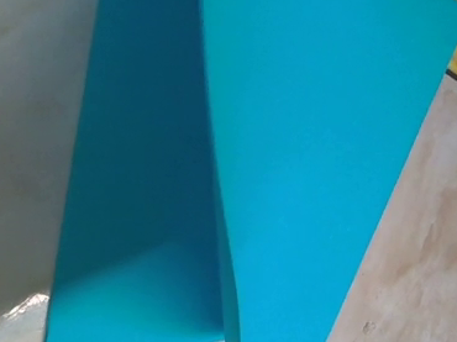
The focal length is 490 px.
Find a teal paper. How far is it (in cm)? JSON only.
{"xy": [258, 95], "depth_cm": 10.1}
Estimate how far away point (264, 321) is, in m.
0.138
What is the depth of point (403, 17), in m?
0.106
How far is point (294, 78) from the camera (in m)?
0.103
